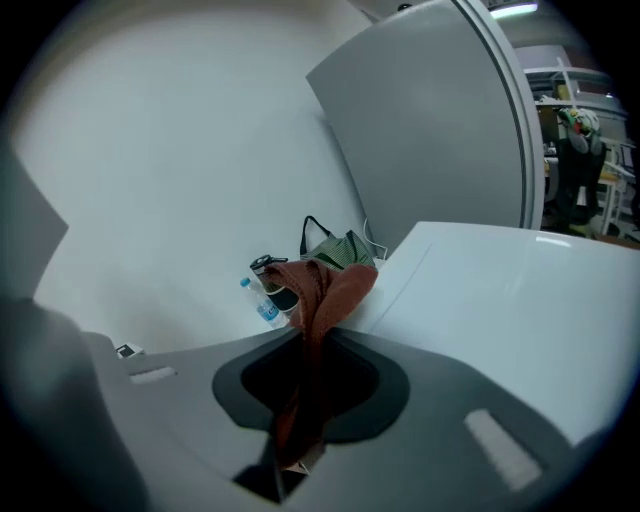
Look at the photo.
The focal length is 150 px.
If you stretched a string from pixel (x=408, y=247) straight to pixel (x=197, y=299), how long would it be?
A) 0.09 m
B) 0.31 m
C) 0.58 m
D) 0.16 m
C)
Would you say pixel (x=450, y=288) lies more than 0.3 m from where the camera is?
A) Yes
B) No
B)
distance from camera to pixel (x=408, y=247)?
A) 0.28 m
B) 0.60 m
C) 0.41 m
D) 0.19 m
D)
